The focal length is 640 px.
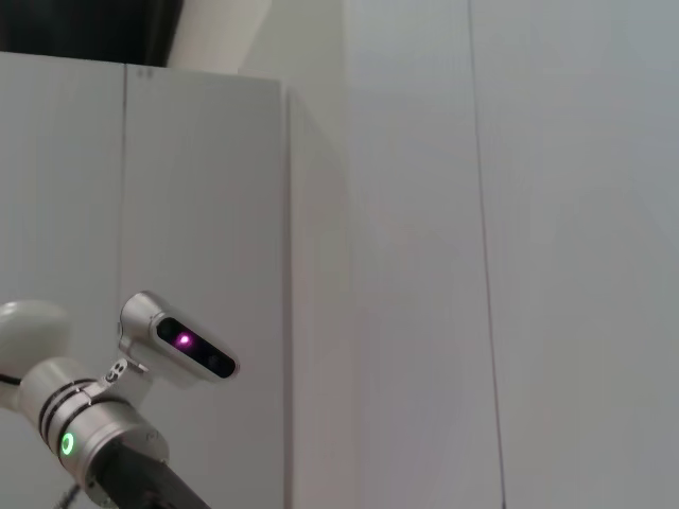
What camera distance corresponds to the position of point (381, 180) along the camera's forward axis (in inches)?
38.78

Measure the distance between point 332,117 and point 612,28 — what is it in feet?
2.297

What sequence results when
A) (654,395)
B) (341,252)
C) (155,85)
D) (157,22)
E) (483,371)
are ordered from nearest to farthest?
(654,395)
(483,371)
(341,252)
(155,85)
(157,22)

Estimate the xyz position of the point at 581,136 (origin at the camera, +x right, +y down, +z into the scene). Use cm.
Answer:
(21.6, -11.1, 59.4)

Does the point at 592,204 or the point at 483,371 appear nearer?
the point at 592,204

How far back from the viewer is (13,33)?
3815 millimetres

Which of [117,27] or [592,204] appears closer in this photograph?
[592,204]

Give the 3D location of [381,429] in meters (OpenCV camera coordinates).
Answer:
(0.052, 0.260, 0.965)

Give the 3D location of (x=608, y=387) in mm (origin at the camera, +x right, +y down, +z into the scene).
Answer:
(226, 113, 558)

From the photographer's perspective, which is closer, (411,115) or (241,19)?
(411,115)

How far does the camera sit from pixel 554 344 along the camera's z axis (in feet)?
2.040

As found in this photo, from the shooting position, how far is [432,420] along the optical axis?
0.828m

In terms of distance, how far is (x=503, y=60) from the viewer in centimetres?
70.6

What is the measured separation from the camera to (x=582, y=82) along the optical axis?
1.949 feet

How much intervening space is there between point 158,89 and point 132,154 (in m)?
0.170

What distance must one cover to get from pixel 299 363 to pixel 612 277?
2.947 ft

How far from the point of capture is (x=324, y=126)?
1.253 meters

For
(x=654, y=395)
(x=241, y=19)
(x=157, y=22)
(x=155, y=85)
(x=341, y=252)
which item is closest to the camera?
(x=654, y=395)

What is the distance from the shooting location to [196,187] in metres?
1.460

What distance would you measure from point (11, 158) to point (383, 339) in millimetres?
927

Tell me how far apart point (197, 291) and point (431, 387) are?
732 millimetres

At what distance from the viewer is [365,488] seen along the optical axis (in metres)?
1.009

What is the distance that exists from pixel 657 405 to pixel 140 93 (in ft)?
4.253
